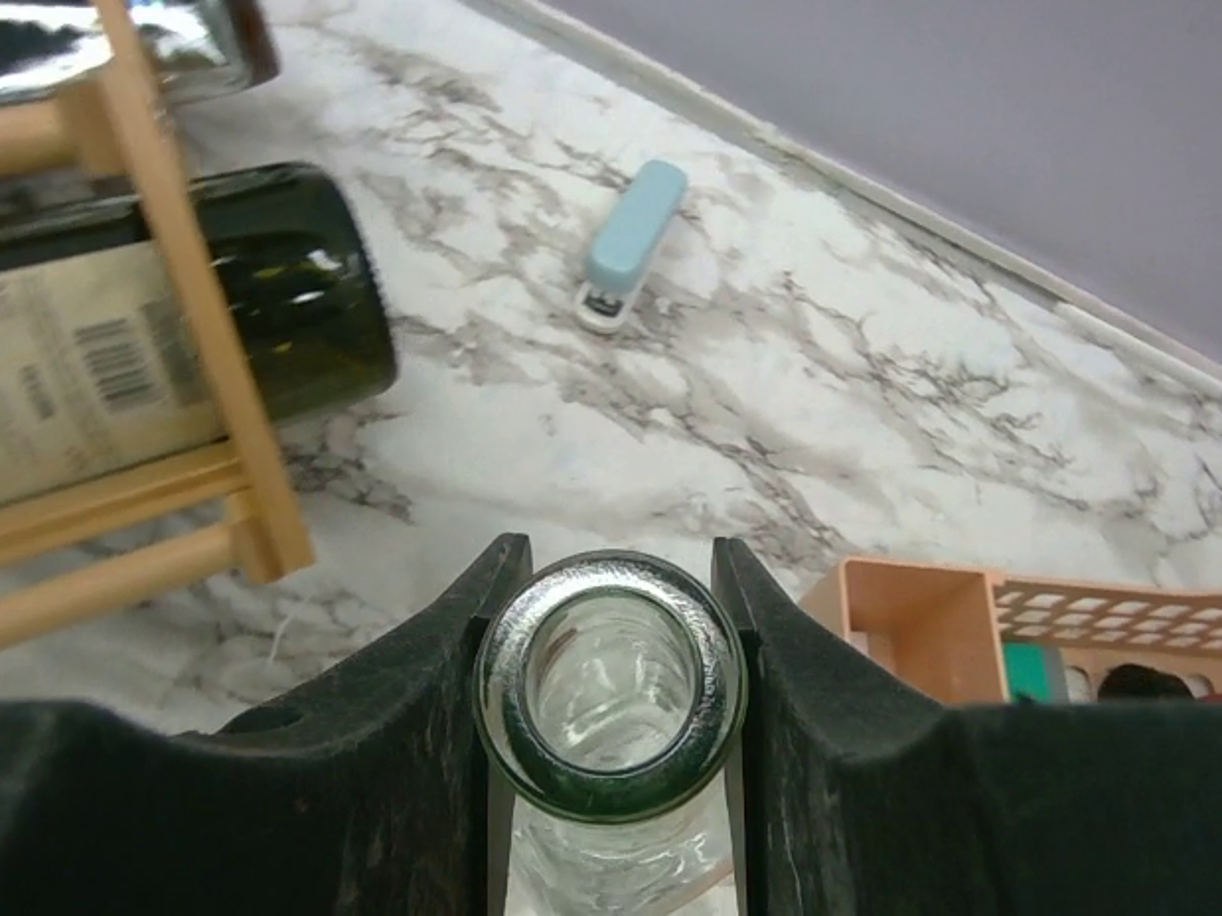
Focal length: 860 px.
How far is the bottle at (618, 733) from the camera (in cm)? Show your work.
Physical size ≈ 2.9 cm
Opposite edges: (480, 733), (735, 733)
Size in pixels = 735 − 480 = 255 px
Distance from the camera = focal length × physical size ÷ size in pixels = 860 × 2.9 ÷ 255 = 9.8 cm
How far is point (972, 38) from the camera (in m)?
0.480
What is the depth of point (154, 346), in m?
0.221
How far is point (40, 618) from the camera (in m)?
0.203
